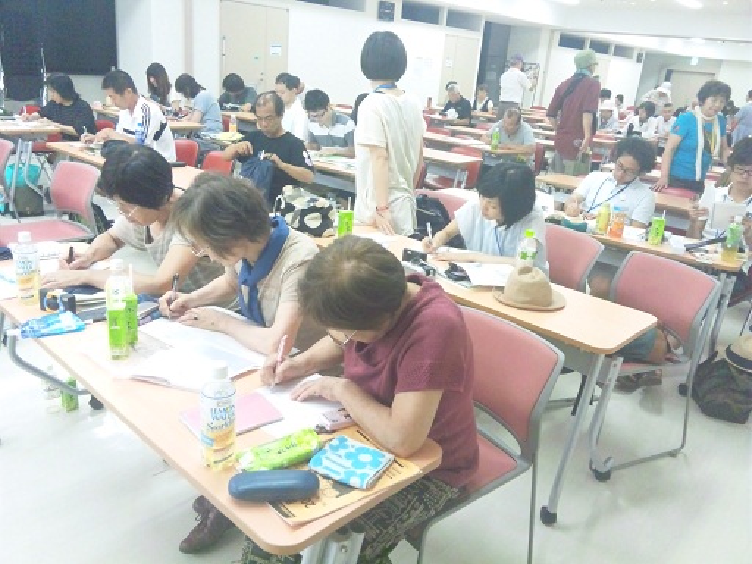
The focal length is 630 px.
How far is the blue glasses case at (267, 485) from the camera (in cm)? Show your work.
Endpoints: (227, 487), (319, 484)
Real size ≈ 16.2 cm
Size in the image = √((319 - 227)² + (487 - 484)²) = 92 px
Distance = focal length × real size / size in the image = 630 × 16.2 / 92 = 110.9 cm
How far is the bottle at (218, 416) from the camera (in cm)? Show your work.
Endpoints: (218, 363), (218, 469)
Real size ≈ 19.6 cm
Size in the image = 469 - 363 = 106 px
Distance = focal length × real size / size in the image = 630 × 19.6 / 106 = 116.5 cm
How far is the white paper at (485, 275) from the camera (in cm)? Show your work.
Endpoints: (458, 265), (513, 267)
Real size ≈ 21.9 cm
Size in the image = √((513 - 458)² + (267 - 265)²) = 55 px
Distance = focal length × real size / size in the image = 630 × 21.9 / 55 = 250.9 cm
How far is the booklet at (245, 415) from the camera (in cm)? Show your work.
Endpoints: (188, 428), (274, 405)
Real size ≈ 19.2 cm
Size in the image = √((274 - 188)² + (428 - 405)²) = 89 px
Distance = focal length × real size / size in the image = 630 × 19.2 / 89 = 135.9 cm
